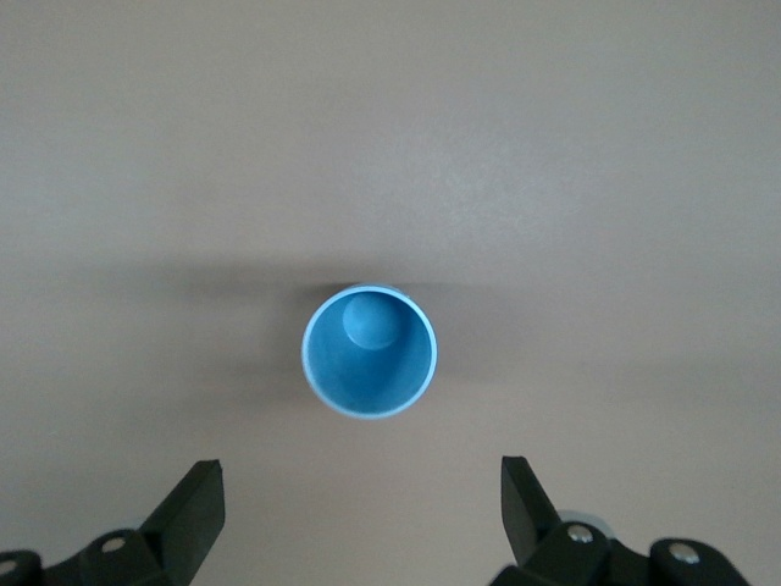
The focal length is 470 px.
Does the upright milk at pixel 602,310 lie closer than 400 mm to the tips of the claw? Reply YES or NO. No upright milk visible
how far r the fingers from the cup 208 mm
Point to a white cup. Not in this picture
